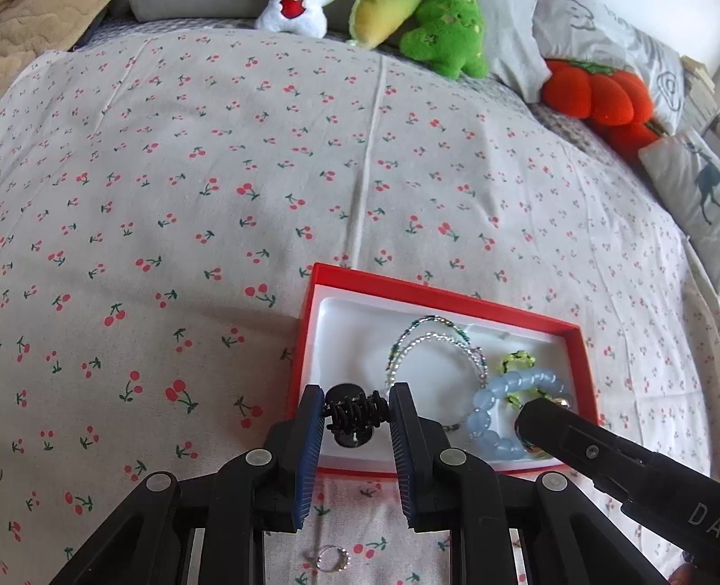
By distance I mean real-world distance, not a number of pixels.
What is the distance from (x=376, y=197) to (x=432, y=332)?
0.437 feet

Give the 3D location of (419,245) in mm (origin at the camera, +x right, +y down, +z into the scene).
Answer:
(45, -43, 244)

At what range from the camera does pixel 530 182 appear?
1.097 feet

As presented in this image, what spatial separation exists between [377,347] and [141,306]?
0.140 meters

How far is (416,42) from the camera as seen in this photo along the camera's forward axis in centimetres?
41.3

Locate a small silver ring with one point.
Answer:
[331, 558]

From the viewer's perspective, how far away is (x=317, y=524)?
0.139 metres

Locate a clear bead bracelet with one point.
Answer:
(432, 342)

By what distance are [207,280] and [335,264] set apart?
0.084m

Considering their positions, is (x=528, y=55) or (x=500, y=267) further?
(x=528, y=55)

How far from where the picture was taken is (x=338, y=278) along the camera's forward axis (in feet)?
0.519

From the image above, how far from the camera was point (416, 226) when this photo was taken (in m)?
0.249

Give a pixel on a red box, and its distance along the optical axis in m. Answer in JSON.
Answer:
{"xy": [432, 295], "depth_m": 0.167}

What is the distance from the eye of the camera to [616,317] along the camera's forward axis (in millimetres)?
281

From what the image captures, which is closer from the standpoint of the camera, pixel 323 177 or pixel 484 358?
pixel 484 358

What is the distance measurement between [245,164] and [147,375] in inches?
7.03

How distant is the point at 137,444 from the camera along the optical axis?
0.128 m

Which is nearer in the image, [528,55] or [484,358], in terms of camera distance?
[484,358]

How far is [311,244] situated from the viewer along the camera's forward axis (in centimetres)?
21.9

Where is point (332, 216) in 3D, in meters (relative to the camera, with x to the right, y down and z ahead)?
(-0.020, -0.063, 0.236)

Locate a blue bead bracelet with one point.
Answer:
(500, 401)
